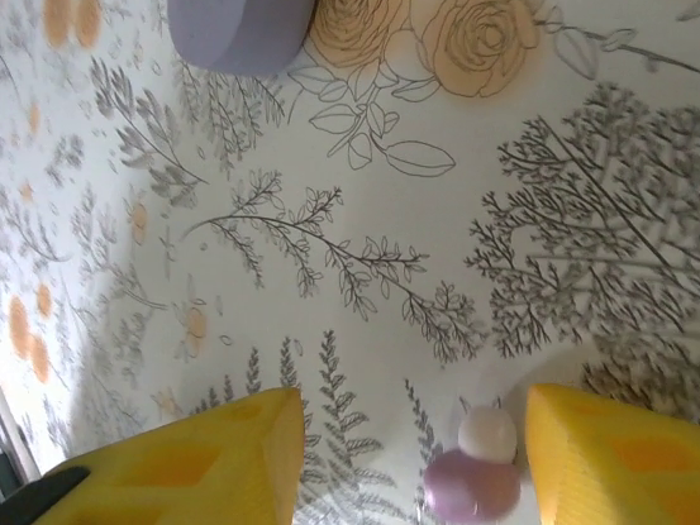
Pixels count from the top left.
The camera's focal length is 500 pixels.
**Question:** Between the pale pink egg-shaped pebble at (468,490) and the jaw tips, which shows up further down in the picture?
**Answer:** In the picture, the pale pink egg-shaped pebble at (468,490) appears further down.

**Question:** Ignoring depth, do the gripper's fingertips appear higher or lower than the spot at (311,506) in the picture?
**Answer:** The gripper's fingertips are higher in the picture.

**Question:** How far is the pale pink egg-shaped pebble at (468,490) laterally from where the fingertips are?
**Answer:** From here, 1.1cm right.

